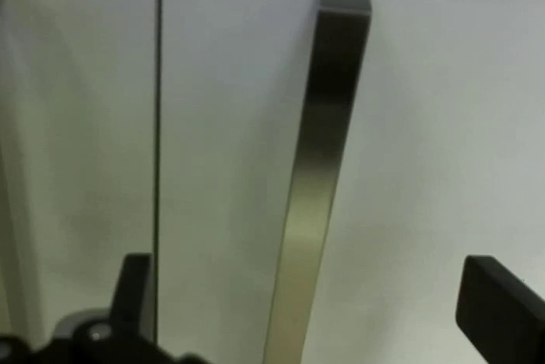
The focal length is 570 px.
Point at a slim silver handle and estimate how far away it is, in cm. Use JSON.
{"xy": [346, 3], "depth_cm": 13.6}
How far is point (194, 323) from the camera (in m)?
0.238
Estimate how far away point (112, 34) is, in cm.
17.5
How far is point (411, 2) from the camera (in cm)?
15.2
